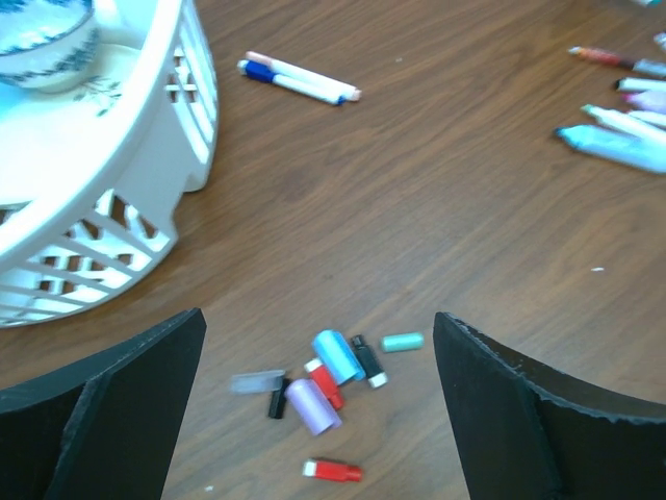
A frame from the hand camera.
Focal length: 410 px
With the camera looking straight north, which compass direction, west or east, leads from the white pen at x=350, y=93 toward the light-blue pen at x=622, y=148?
east

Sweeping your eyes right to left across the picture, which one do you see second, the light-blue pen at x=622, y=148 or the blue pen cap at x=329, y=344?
the blue pen cap

